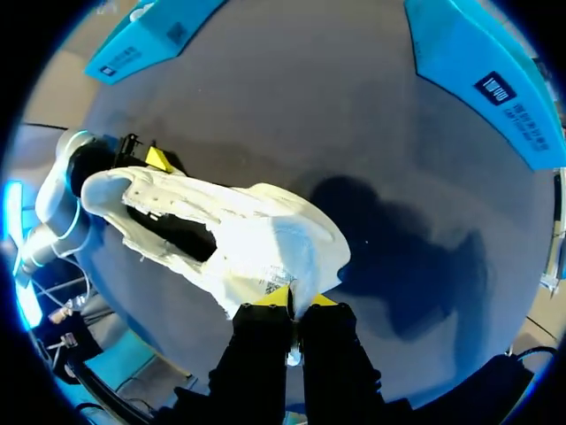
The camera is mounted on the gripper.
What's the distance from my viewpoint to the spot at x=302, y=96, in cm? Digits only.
18.3
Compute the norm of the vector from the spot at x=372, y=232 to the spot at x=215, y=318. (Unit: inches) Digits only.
9.4
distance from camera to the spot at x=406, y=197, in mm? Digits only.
179
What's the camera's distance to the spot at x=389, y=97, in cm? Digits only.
17.0
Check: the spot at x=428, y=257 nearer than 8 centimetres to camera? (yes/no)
No
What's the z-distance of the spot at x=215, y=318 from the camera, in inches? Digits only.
8.7
